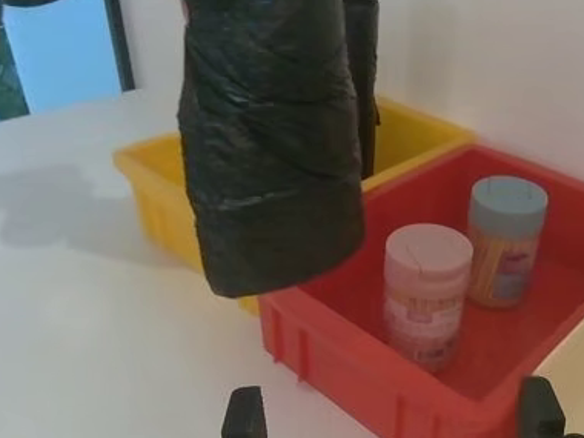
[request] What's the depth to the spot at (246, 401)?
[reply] About 163 millimeters
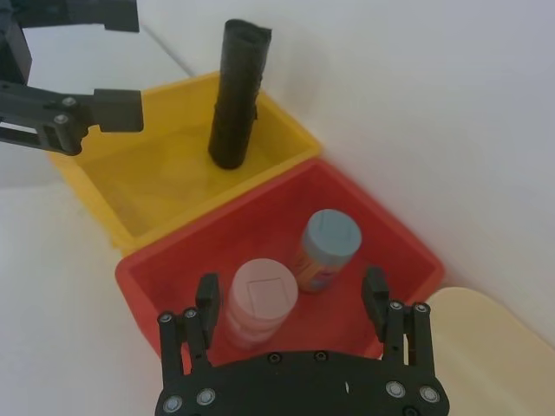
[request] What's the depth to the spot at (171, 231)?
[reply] About 273 millimeters
